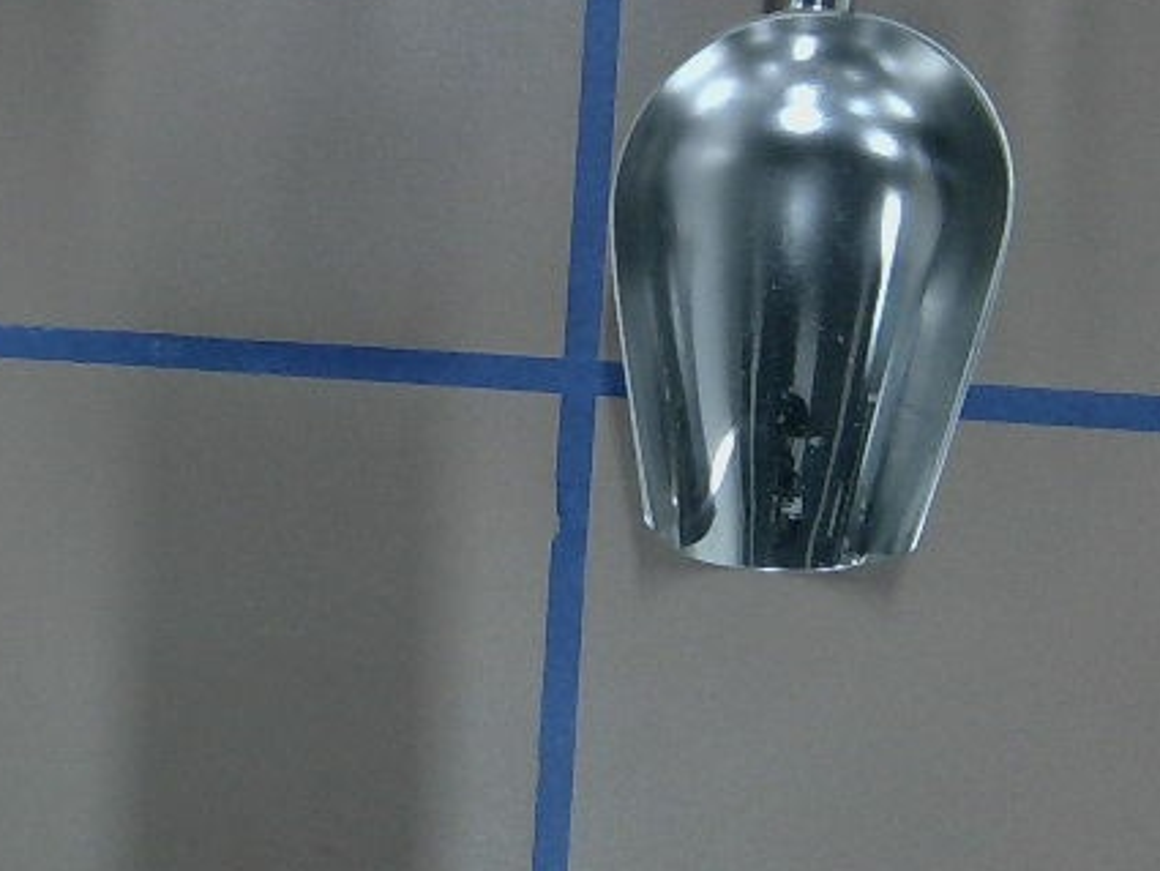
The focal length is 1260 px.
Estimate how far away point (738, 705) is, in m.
0.35
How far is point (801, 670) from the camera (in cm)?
34.4
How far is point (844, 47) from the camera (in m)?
0.30
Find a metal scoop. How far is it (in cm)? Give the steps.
Position in the image: (817, 176)
Endpoints: (667, 82), (1008, 156)
Apparent size = sqrt((1008 - 667)**2 + (156 - 82)**2) = 349 px
Physical size ~ 8.3 cm
Distance = focal length * physical size / apparent size = 1260 * 8.3 / 349 = 30.0 cm
